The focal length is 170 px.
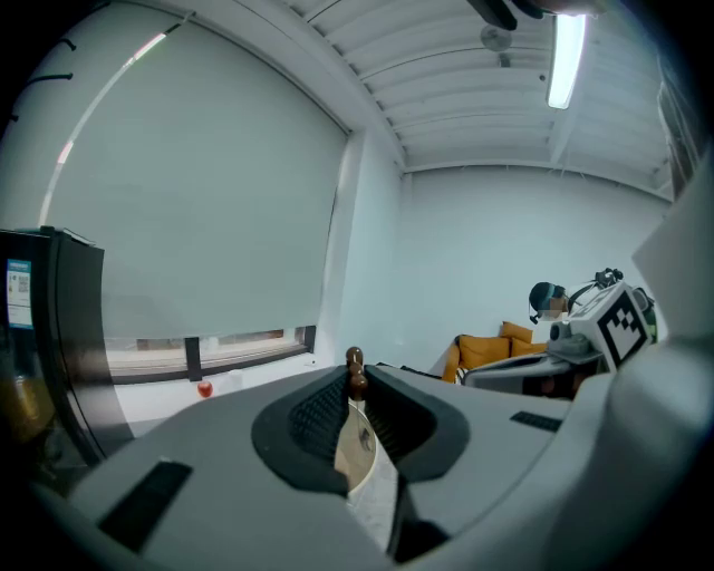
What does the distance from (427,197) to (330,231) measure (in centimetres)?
142.6

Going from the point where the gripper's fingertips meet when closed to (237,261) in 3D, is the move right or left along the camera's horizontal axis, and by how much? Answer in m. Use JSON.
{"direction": "left", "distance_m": 0.640}

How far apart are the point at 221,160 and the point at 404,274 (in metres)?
1.971

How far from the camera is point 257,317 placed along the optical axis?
2.941 feet

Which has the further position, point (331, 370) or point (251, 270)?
point (251, 270)

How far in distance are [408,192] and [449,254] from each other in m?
1.006

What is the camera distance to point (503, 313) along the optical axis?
57.08 inches

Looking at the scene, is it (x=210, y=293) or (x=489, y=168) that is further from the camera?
(x=489, y=168)

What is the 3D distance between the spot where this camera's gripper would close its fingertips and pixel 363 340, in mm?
1559

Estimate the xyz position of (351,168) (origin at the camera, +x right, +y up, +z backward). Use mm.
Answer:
(-47, 1029, -1315)

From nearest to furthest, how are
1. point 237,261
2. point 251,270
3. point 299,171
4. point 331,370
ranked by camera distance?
point 331,370 → point 237,261 → point 251,270 → point 299,171

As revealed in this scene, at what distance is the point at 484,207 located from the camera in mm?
1590

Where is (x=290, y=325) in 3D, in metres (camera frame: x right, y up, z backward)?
(-0.461, -0.276, -1.106)

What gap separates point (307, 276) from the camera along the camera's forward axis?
3.916 feet

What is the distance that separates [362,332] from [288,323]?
717mm

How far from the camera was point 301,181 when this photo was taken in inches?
41.09

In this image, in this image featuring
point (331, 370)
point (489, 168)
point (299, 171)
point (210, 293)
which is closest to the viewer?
point (331, 370)

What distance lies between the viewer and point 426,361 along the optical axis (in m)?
1.818

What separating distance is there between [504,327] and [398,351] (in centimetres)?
123.1

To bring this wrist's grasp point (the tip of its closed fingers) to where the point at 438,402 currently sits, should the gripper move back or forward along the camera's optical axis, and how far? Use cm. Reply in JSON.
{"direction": "back", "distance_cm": 5.5}

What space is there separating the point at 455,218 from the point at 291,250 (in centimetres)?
183.8

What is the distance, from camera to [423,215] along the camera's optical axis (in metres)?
1.951

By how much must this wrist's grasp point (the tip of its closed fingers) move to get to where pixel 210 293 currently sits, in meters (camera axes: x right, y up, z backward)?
(-0.725, 0.011, -0.560)

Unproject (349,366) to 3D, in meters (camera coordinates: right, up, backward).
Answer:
(-0.005, -0.056, -0.110)

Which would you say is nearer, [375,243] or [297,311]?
[297,311]

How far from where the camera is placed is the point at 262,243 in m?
0.886

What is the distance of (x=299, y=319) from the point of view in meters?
1.168
